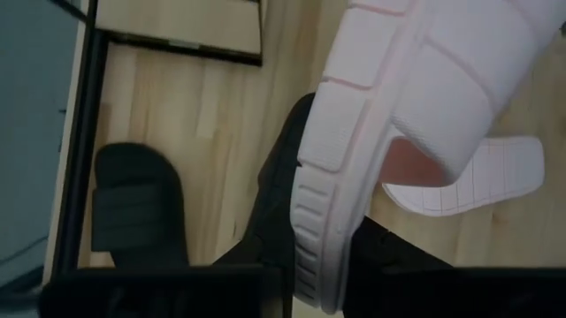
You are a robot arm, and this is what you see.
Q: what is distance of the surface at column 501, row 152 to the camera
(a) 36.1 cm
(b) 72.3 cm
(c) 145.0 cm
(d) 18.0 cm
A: a
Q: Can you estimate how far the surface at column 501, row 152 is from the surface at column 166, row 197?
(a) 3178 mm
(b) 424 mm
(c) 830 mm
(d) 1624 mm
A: b
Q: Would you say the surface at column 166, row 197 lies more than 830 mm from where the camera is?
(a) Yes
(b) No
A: b
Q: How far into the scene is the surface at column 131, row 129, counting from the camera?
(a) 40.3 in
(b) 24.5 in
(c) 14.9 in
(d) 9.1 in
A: c
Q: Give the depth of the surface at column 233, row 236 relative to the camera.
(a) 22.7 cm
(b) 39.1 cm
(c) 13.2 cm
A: b
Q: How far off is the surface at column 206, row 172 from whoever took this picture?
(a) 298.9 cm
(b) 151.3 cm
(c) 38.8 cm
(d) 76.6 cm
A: c
